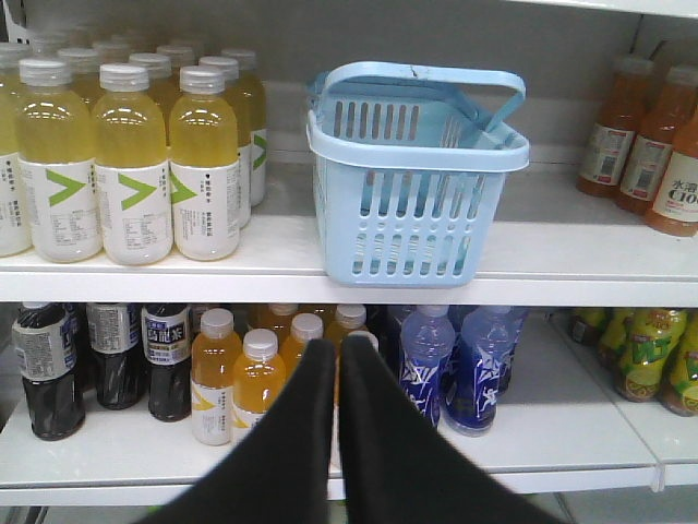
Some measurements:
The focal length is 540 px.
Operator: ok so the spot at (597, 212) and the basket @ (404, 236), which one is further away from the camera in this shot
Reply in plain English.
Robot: Farther: the spot at (597, 212)
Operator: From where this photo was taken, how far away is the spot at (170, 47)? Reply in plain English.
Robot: The depth is 59 cm.
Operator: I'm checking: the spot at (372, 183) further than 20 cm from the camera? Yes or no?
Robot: yes
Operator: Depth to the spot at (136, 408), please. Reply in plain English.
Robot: 76 cm from the camera.
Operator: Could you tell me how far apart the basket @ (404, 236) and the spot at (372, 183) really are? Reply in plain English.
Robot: About 6 cm, straight-line.
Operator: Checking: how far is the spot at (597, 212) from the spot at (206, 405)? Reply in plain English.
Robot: Roughly 59 cm in a straight line.
